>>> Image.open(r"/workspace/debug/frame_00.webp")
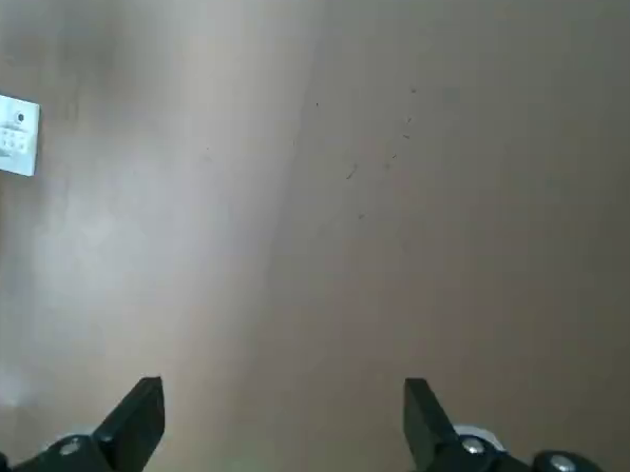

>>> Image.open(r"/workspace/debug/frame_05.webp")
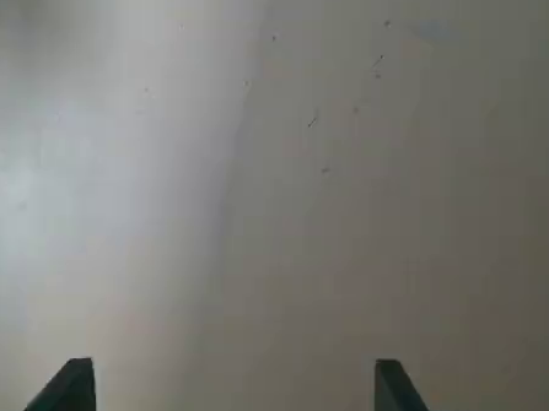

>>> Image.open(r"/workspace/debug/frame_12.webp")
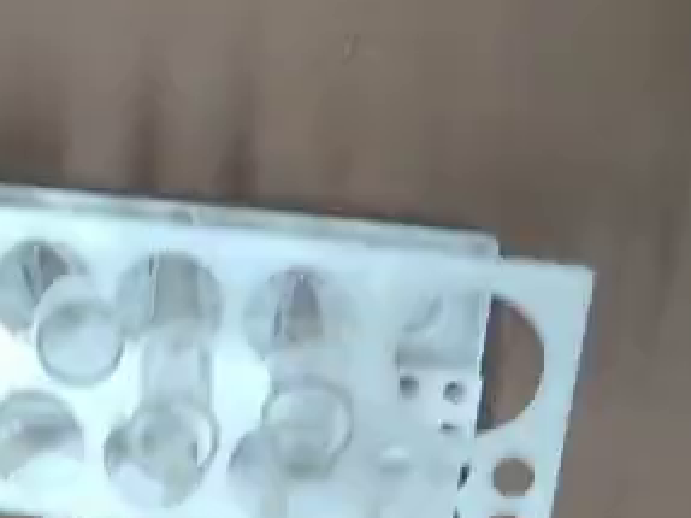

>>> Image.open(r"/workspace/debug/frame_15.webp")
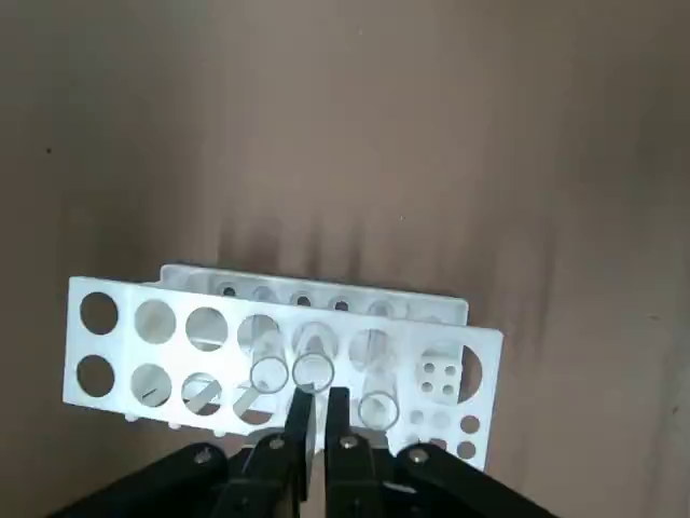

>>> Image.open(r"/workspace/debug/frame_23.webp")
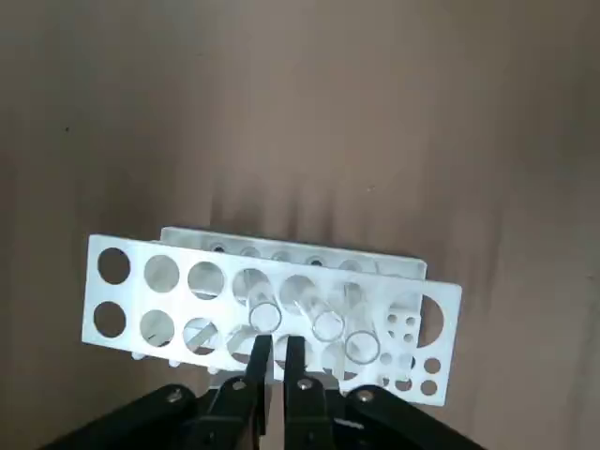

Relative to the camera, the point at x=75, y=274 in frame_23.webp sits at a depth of 13.0 inches.
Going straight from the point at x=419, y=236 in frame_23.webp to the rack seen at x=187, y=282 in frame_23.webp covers 7.1 inches.
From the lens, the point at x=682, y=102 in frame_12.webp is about 11.7 inches away.
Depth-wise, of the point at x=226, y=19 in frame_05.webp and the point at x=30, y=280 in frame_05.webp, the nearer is the point at x=226, y=19 in frame_05.webp.
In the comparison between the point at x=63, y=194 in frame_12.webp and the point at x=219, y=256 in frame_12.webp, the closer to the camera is the point at x=219, y=256 in frame_12.webp.
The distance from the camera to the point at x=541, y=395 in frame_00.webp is 22.8 inches.
